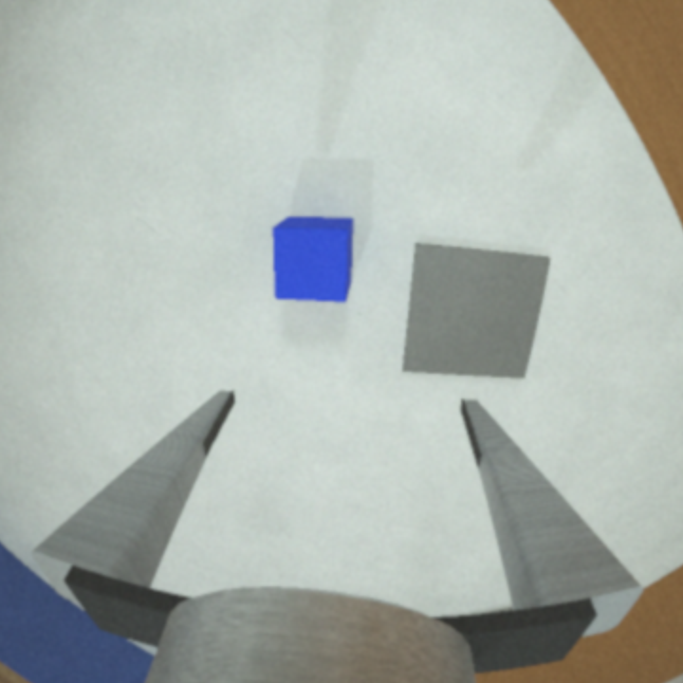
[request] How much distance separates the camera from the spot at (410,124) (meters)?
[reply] About 0.222 metres
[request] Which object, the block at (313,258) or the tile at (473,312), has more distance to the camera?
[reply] The tile
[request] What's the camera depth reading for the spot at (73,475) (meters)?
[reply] About 0.394 metres
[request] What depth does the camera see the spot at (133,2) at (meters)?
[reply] About 0.198 metres
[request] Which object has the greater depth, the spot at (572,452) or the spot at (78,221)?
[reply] The spot at (572,452)
